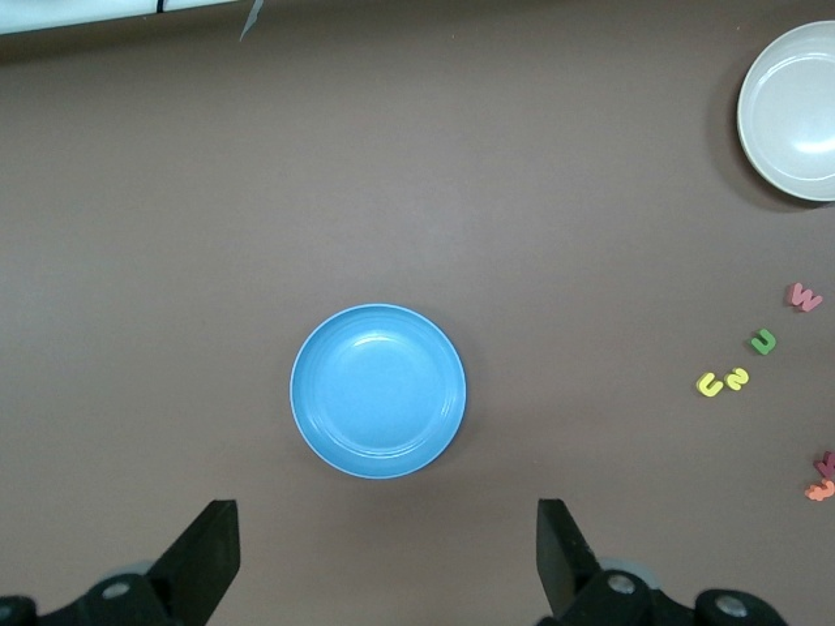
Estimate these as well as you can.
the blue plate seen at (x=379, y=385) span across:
0.197 meters
